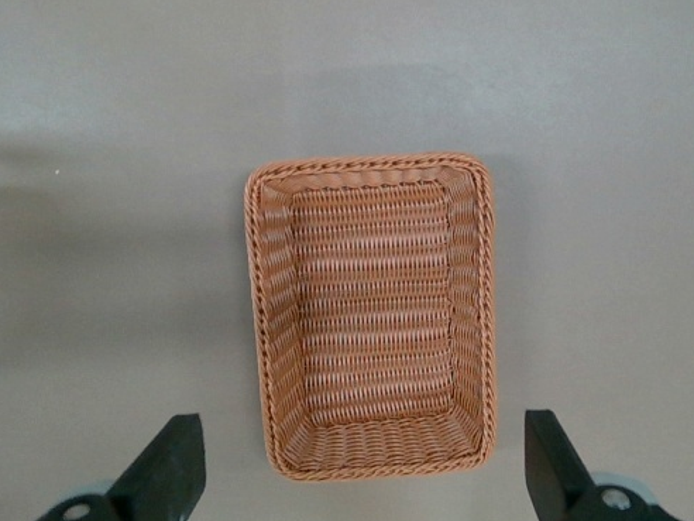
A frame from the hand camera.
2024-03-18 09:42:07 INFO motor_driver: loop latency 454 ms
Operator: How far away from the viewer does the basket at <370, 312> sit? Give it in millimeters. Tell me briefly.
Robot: 612 mm from the camera.
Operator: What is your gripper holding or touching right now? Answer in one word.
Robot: Nothing
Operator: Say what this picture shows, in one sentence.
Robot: An empty brown woven basket sits on a plain grey surface, with two dark gripper fingers visible at the bottom corners.
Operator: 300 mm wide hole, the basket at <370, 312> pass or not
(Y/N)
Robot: Y
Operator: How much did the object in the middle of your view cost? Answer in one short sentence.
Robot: I can't tell its price from a photo.
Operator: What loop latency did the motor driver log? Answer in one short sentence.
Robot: The logged loop latency was 454 ms.
